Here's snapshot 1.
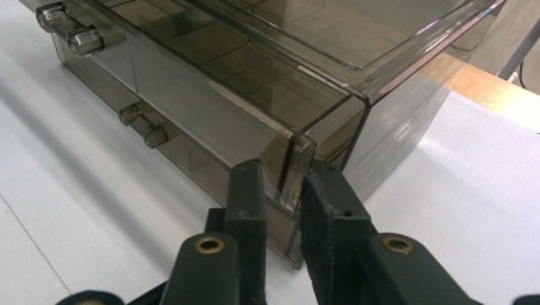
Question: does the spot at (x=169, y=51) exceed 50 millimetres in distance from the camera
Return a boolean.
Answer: true

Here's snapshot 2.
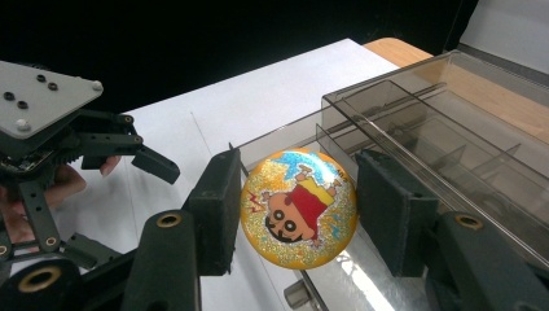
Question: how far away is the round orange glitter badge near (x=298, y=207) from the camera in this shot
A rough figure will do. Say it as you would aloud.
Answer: eighty-four millimetres

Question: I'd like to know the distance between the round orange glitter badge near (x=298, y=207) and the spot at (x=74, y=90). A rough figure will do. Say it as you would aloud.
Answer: one hundred seventy-one millimetres

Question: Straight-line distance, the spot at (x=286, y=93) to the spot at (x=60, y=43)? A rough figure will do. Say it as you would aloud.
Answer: five hundred sixty millimetres

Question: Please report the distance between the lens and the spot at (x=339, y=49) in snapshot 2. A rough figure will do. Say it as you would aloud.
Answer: four hundred fifty-five millimetres

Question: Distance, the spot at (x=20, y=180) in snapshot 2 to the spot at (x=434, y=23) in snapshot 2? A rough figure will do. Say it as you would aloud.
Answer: one thousand three hundred sixty-seven millimetres

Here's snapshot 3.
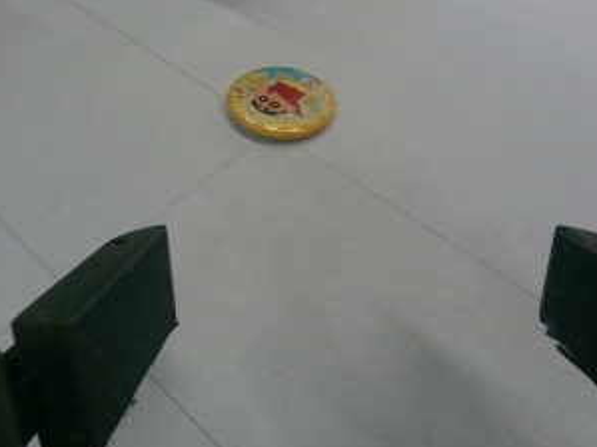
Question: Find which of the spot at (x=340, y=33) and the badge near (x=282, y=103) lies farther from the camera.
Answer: the spot at (x=340, y=33)

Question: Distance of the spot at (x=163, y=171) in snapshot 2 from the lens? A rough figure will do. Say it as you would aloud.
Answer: two hundred forty-six millimetres

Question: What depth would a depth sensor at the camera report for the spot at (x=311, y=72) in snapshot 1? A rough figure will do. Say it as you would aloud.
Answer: ninety millimetres

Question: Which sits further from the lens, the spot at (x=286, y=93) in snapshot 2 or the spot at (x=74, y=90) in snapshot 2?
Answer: the spot at (x=286, y=93) in snapshot 2

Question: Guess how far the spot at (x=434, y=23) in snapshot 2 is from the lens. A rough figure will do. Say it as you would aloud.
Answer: one thousand one hundred twenty-nine millimetres

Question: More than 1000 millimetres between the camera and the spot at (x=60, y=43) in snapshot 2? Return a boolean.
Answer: false

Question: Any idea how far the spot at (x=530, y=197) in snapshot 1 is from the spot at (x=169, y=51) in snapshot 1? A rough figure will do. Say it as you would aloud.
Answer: two hundred thirty-four millimetres

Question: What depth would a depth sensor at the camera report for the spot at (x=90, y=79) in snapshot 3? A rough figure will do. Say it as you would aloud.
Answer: one hundred eighty-seven millimetres

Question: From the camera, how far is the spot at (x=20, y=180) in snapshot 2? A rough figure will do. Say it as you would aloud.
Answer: one hundred eighty millimetres

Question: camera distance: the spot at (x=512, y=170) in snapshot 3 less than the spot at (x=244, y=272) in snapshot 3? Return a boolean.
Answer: false

